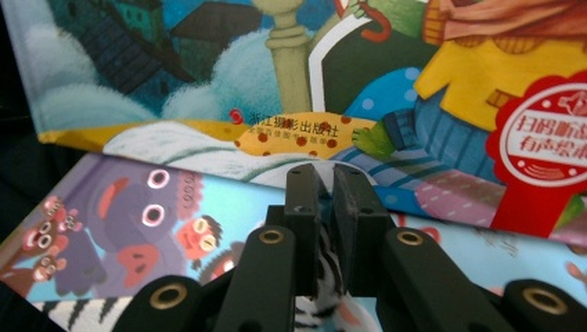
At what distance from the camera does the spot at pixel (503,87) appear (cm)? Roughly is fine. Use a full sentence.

Relative to the camera, the spot at pixel (503,87) sits at a depth of 9 cm.

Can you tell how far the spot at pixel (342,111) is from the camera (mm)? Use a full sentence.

Along the camera's viewing axis, the spot at pixel (342,111) is 92 mm out.

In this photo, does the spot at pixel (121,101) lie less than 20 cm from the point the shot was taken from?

yes

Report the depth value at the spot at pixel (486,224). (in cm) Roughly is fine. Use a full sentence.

In this image, the depth of the spot at pixel (486,224) is roughly 10 cm.

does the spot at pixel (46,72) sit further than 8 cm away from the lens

yes

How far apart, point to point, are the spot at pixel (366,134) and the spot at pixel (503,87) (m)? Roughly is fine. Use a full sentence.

The 3D distance between the spot at pixel (366,134) and the spot at pixel (503,87) comes to 0.04 m.

